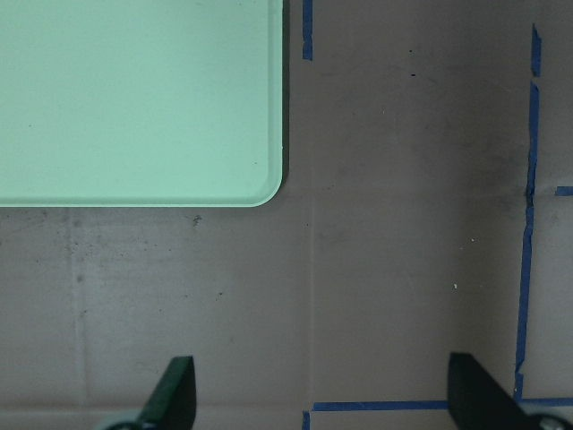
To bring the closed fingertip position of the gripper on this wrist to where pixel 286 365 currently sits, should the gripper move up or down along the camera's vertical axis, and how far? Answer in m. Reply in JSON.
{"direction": "down", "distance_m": 0.105}

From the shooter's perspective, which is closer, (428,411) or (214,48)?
(214,48)

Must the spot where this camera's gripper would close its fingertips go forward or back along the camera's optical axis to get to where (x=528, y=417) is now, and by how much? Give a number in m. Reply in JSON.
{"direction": "back", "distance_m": 0.053}

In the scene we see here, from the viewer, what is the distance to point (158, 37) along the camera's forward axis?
16.20 inches

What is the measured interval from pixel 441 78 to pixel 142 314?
0.398 m

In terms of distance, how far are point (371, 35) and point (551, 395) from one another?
1.443 feet

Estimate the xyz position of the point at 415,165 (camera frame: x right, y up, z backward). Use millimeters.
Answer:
(134, 53, -433)

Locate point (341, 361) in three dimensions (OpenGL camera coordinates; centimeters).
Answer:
(5.9, -15.8, -45.4)

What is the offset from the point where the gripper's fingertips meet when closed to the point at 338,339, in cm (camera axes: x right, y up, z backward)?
(4.3, -7.5, -29.0)

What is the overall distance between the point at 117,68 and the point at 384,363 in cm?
41.5

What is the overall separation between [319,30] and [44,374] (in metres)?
0.463

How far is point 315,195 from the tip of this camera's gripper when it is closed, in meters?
0.285

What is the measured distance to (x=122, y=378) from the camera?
449mm

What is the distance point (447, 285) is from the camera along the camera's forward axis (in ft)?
1.468

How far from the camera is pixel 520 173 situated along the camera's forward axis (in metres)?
0.437

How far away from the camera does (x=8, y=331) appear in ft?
1.445

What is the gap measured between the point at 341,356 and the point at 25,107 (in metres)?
0.416

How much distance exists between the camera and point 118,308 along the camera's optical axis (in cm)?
44.1

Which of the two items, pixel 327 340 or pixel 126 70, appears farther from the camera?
pixel 327 340

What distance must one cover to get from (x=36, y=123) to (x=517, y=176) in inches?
19.57

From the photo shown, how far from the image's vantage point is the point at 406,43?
420 mm

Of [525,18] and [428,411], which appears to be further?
[428,411]

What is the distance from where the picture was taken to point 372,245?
0.441 m

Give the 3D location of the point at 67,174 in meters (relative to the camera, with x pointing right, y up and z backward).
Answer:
(-0.224, 0.043, -0.423)

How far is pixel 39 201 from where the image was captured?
42.5 cm
